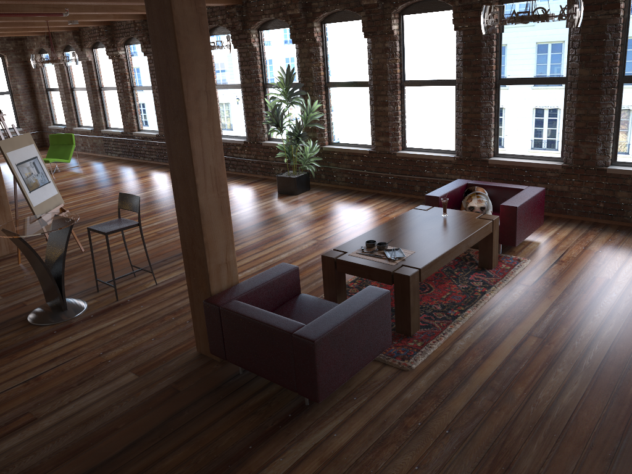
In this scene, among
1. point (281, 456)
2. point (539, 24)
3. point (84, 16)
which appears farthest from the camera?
point (84, 16)

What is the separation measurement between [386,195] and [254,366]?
522cm

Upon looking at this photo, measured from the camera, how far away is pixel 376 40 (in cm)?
810

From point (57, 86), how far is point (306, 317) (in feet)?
45.6

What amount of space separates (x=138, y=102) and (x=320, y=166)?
588 cm

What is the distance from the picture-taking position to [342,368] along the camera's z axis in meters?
3.59

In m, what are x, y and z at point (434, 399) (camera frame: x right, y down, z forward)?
(0.79, 1.25, 3.66)

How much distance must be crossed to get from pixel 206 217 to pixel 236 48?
22.3ft

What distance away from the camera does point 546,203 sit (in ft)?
23.3

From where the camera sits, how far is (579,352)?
407cm

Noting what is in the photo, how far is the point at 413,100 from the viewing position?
321 inches

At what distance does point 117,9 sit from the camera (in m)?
9.38

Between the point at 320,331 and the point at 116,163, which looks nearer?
the point at 320,331

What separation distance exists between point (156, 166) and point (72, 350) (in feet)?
26.6

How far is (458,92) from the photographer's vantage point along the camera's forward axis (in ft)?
24.7

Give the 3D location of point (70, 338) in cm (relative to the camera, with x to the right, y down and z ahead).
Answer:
(-217, 112, 483)

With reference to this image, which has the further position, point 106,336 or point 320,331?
point 106,336

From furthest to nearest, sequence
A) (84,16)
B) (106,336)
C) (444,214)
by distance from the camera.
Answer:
(84,16), (444,214), (106,336)

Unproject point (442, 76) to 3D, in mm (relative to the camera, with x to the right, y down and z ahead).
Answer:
(1799, -1923, 7794)

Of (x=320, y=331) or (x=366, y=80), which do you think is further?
(x=366, y=80)

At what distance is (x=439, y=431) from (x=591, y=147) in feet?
15.2

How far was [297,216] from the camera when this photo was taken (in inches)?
310

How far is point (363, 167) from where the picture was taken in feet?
29.1
